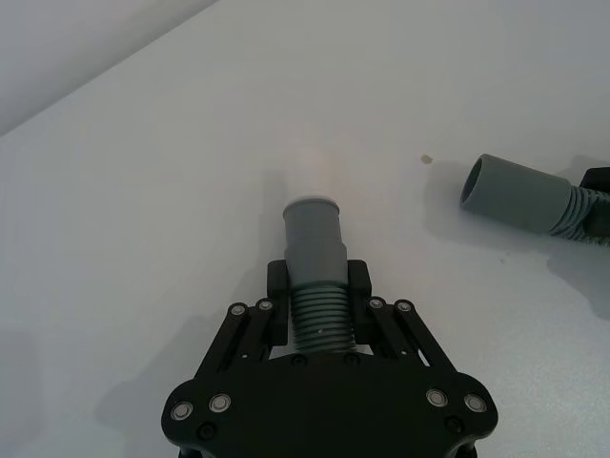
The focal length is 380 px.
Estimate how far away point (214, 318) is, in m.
0.151
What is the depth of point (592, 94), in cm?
25.3
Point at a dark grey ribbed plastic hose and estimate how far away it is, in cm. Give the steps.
Location: (572, 213)
Edges: (531, 232), (549, 173)
Apparent span = sqrt((549 - 531)^2 + (232 - 173)^2) = 62 px
True span ≈ 2.9 cm
Depth = focal length * true span / apparent span = 380 * 2.9 / 62 = 17.8 cm
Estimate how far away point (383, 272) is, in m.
0.174
